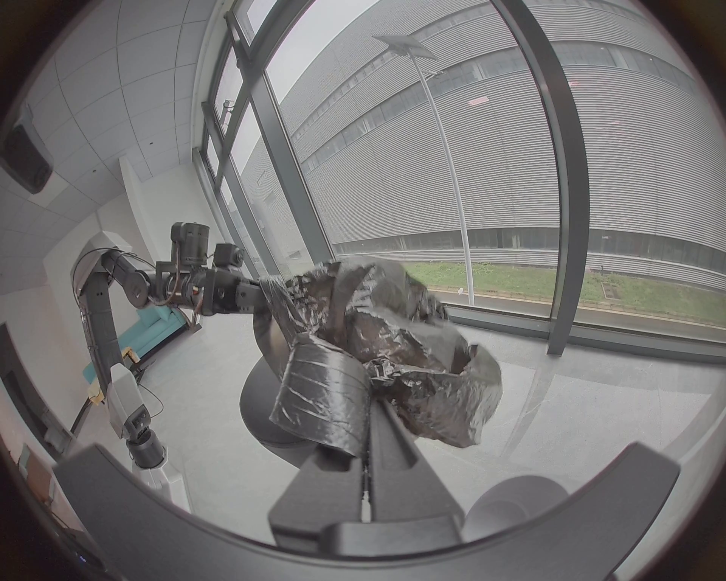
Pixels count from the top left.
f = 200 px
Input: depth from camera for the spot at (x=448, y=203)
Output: Measured from the camera, the spot at (x=448, y=203) is 683 mm away.
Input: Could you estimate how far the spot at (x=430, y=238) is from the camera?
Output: The spot at (x=430, y=238) lies at roughly 818 mm from the camera.
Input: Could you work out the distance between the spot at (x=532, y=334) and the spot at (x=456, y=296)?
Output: The spot at (x=532, y=334) and the spot at (x=456, y=296) are 387 mm apart.
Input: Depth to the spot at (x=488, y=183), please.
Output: The camera is separated from the spot at (x=488, y=183) by 544 mm.
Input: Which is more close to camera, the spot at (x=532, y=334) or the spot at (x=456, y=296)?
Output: In the depth comparison of the spot at (x=532, y=334) and the spot at (x=456, y=296), the closer one is the spot at (x=532, y=334).
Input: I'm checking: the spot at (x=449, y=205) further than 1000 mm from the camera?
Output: no
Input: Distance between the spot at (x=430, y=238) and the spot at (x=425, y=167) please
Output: The straight-line distance between the spot at (x=430, y=238) and the spot at (x=425, y=167) is 297 mm.
